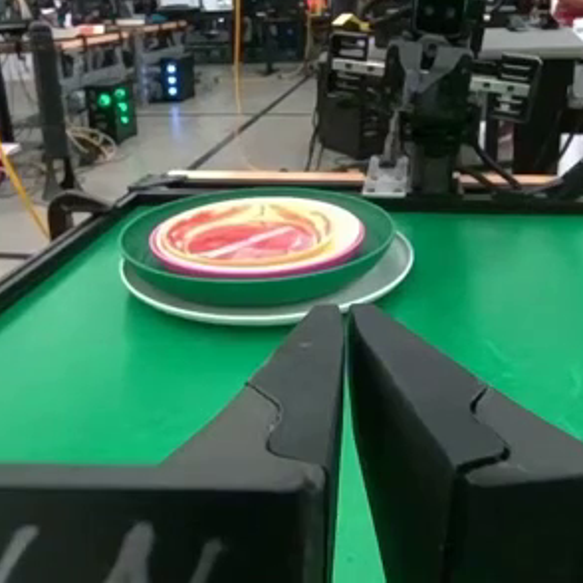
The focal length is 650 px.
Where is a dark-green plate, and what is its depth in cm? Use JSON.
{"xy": [215, 292], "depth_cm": 49.8}
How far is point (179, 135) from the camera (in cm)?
460.4
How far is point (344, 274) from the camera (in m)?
0.515
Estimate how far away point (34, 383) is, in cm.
43.3
